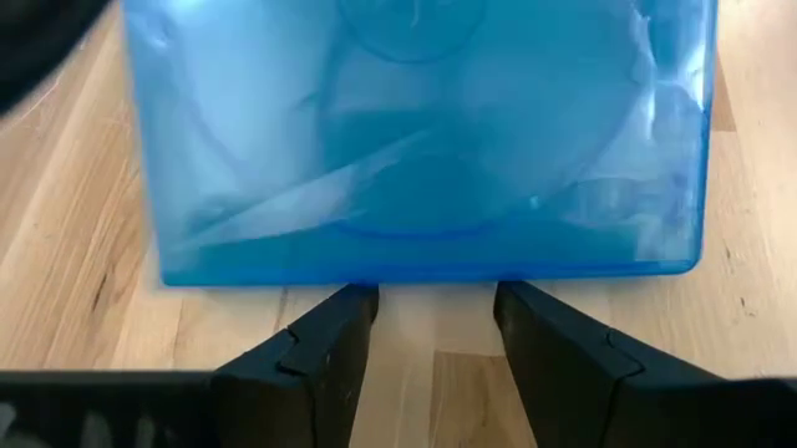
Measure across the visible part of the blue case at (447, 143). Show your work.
True size ≈ 13.0 cm
Opposite edges: (143, 143), (706, 143)
Apparent size = 706 - 143 = 563 px
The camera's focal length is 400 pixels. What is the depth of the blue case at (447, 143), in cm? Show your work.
Depth = focal length * true size / apparent size = 400 * 13.0 / 563 = 9.2 cm
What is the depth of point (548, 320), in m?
0.076
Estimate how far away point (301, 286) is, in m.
0.092
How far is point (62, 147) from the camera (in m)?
0.108
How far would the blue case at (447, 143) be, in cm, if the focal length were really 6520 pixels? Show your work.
Depth = focal length * true size / apparent size = 6520 * 13.0 / 563 = 150.6 cm
